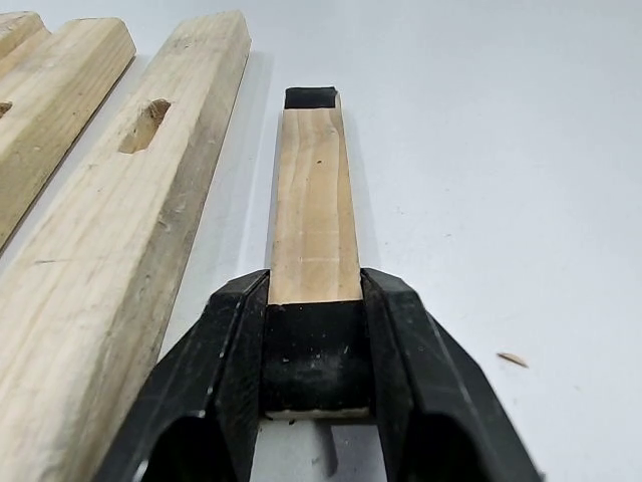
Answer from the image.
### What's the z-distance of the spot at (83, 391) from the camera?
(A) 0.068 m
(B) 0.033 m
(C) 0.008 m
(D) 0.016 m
A

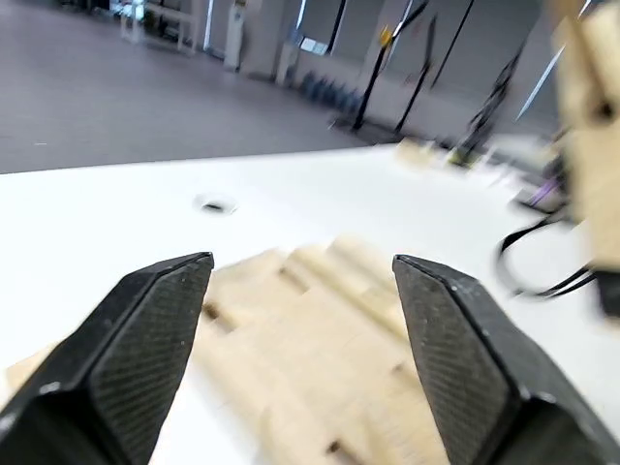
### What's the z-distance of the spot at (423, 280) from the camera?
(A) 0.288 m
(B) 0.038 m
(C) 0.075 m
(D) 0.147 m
C

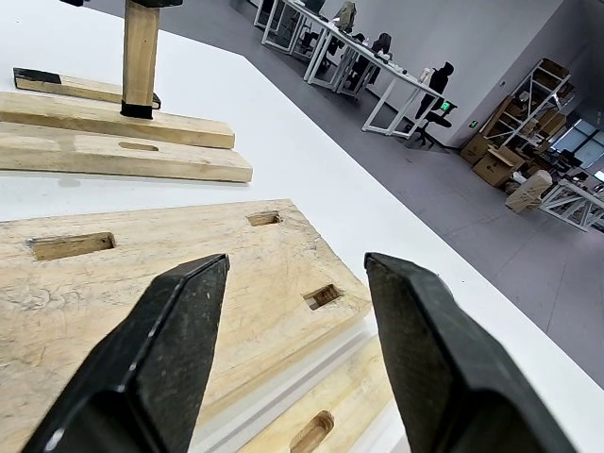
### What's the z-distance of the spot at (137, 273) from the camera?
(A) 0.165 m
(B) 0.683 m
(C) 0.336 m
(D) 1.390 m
A

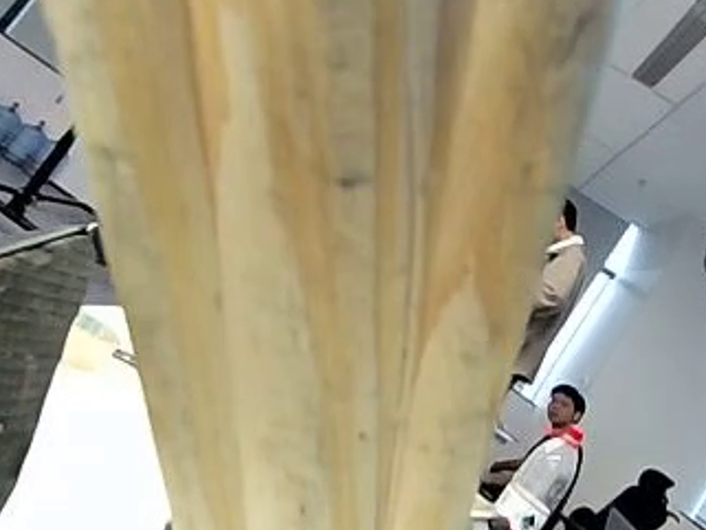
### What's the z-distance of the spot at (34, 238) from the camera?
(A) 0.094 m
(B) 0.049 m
A

